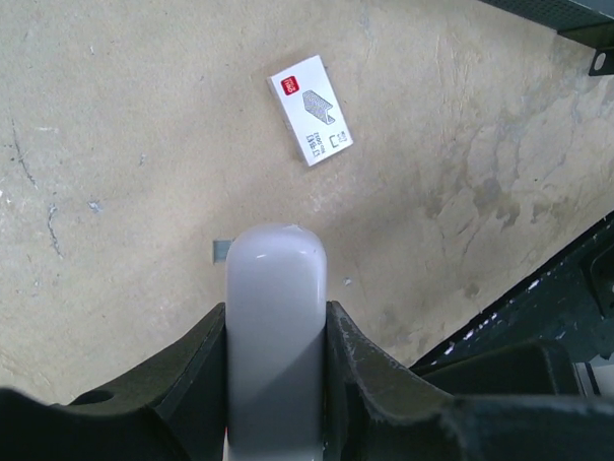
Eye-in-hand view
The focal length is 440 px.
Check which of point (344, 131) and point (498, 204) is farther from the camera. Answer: point (498, 204)
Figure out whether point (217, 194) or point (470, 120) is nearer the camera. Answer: point (217, 194)
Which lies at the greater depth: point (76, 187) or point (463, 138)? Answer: point (463, 138)
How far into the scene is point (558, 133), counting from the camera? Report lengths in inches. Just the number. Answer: 13
